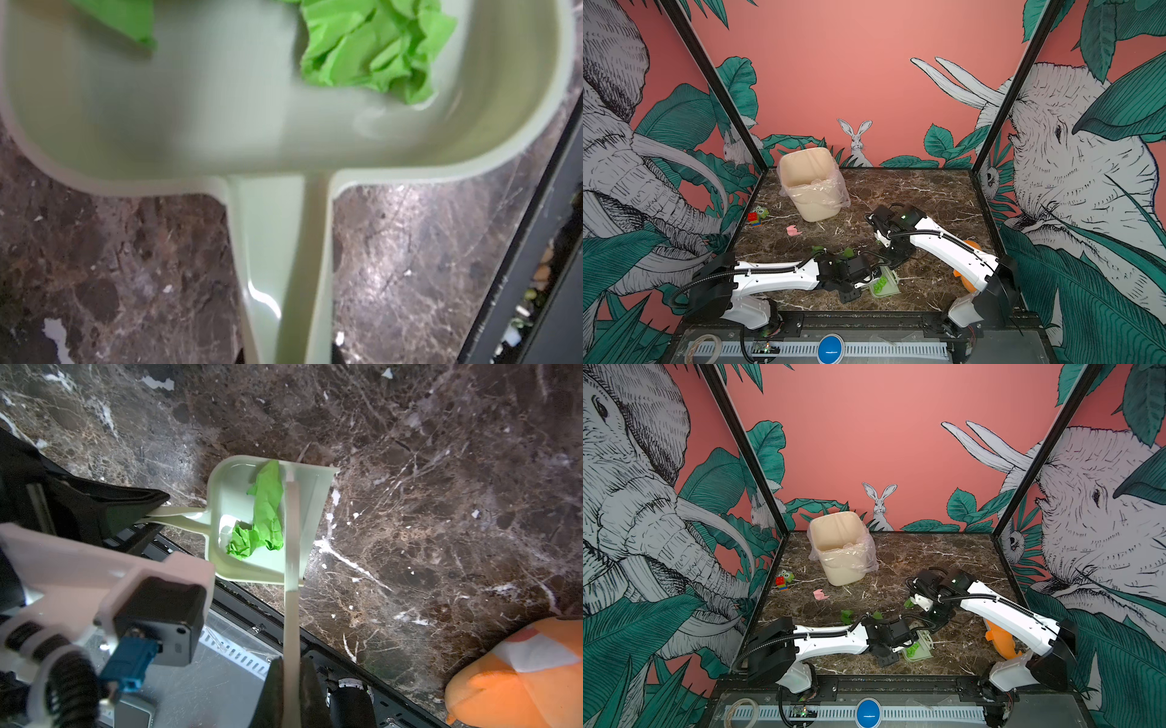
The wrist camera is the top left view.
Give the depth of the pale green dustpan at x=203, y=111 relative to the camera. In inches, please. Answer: Around 4.0 in.
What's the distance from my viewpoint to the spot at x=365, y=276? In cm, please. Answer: I'd say 13.8 cm.
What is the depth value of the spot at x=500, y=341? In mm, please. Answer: The spot at x=500, y=341 sits about 143 mm away.
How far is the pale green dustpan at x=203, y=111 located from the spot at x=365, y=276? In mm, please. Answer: 78 mm or so.
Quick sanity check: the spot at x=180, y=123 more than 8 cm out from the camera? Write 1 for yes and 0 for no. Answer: 1
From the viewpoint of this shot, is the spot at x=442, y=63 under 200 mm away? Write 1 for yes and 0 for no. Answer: 1
